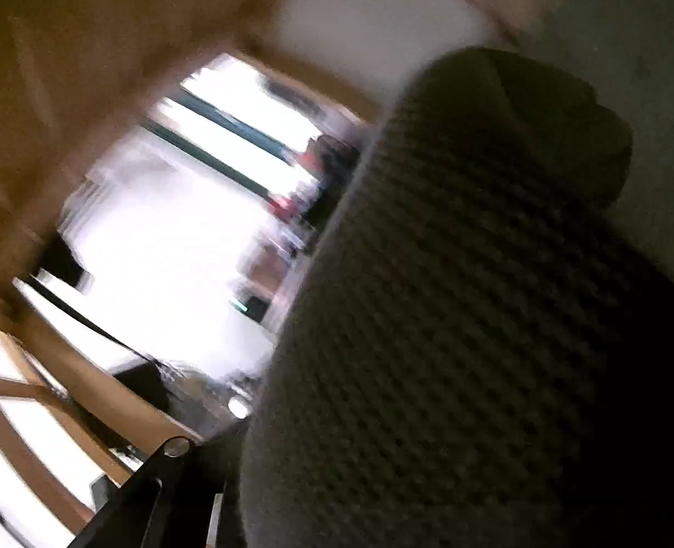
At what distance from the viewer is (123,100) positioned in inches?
27.88

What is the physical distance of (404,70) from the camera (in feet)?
3.110

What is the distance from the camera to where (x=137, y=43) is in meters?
0.604

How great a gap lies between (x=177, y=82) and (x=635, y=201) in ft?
3.748

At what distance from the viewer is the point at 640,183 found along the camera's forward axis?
178mm

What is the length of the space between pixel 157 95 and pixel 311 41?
0.560 metres

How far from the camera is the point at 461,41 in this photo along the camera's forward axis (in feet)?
2.521

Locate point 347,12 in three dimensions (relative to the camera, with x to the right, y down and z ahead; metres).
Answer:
(0.006, -0.835, 0.846)

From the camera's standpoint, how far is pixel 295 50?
104.9 centimetres

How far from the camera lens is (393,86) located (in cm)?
102.2

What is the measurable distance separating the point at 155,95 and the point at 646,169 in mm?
1118

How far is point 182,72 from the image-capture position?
2.772 ft

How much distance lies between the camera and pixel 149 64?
2.313ft

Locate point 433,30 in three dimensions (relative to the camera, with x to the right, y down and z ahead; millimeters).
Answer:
(259, -724, 782)

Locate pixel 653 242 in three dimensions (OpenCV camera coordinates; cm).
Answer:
(22.7, -2.4, 16.4)

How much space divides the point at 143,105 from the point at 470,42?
38.16 inches

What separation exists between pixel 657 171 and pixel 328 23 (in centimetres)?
109.9
